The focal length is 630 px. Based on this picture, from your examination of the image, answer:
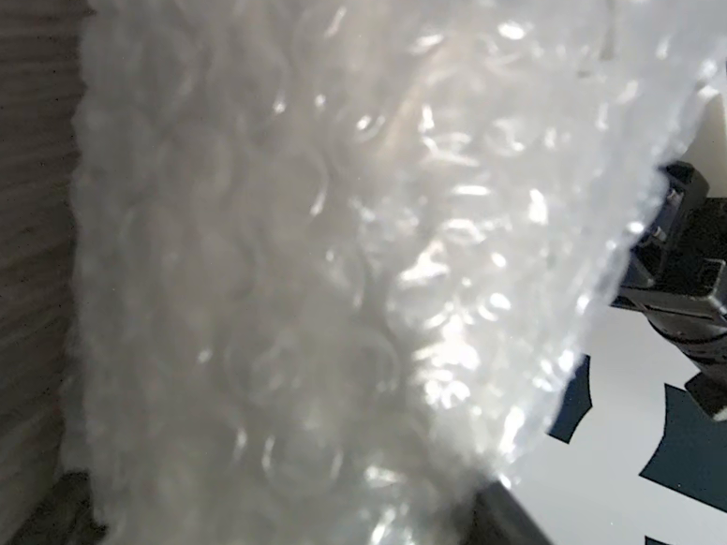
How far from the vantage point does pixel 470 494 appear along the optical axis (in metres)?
0.092

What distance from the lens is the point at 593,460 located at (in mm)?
731

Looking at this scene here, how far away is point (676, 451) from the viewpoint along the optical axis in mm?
701

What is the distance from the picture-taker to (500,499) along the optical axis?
0.096 metres

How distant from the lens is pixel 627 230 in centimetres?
9.8

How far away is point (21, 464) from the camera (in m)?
0.103

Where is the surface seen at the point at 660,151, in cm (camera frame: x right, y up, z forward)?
(3.8, 1.6, 9.1)

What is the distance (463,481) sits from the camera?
0.091m

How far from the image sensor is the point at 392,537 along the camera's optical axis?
0.087 metres

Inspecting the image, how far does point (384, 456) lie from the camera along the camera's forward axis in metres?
0.085

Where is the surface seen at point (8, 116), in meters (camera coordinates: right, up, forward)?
(-0.048, 0.019, 0.076)
